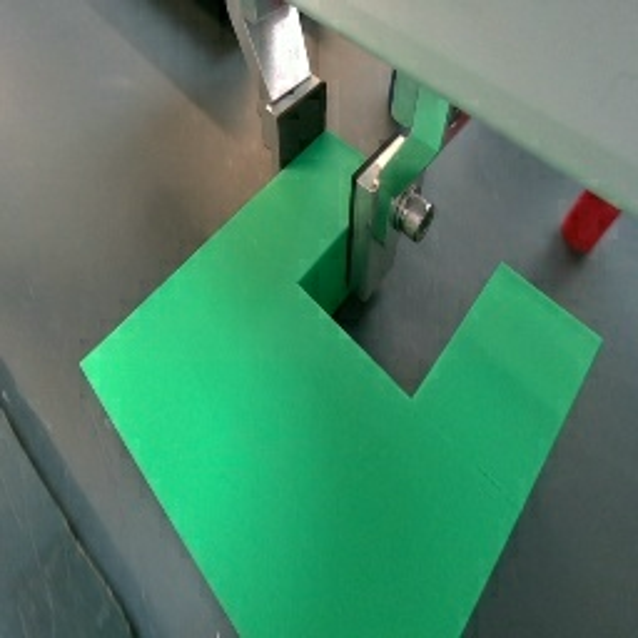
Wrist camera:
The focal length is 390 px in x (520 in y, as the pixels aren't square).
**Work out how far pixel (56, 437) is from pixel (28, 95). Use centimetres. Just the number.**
14.2

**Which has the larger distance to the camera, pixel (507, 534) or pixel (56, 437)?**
pixel (56, 437)

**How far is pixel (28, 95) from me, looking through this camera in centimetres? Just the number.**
19.2

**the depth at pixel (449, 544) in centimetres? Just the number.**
9.1

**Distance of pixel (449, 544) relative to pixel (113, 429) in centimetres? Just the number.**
10.7

